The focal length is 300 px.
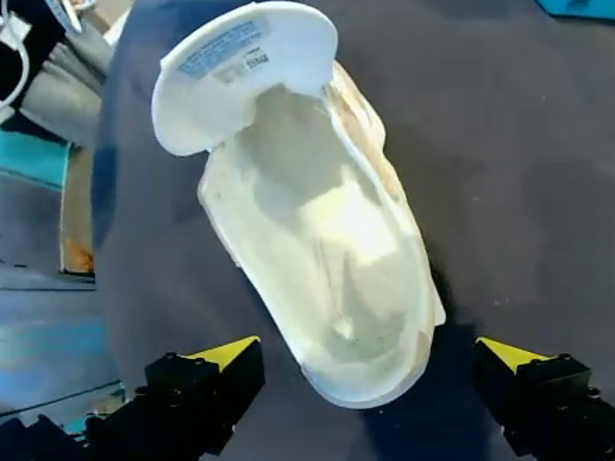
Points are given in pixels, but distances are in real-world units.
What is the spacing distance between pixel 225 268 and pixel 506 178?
9.75 inches

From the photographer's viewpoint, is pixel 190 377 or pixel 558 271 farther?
pixel 558 271

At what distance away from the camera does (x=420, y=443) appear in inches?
7.23

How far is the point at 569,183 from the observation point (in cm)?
17.1

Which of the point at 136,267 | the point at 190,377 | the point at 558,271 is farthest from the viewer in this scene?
the point at 136,267

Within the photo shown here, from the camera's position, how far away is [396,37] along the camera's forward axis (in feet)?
0.77

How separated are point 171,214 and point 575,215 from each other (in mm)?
375

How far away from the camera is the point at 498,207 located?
0.19 m

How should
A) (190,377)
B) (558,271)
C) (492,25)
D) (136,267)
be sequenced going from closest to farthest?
(190,377), (558,271), (492,25), (136,267)

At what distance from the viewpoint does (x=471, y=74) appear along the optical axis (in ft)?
0.69

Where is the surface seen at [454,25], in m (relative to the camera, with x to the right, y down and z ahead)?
(0.137, -0.214, 0.220)

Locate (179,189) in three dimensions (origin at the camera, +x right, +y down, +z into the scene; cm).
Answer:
(-13.3, -4.2, 28.2)

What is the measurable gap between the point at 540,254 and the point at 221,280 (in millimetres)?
268

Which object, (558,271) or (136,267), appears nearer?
(558,271)

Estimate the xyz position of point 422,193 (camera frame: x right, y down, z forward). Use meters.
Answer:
(0.087, -0.029, 0.210)

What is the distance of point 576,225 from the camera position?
0.17 meters

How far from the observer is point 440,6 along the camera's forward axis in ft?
0.75

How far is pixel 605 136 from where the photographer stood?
159mm

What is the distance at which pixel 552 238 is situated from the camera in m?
0.17

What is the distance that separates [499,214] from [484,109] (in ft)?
0.31

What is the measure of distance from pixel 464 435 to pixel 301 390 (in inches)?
5.65

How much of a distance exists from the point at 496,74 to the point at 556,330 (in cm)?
23.5

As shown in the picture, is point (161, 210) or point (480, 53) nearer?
point (480, 53)
